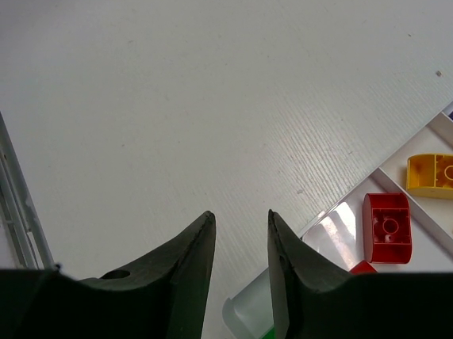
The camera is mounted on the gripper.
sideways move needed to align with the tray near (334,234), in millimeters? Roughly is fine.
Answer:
Right: 86 millimetres
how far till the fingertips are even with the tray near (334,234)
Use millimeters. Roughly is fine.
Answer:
About 77 millimetres
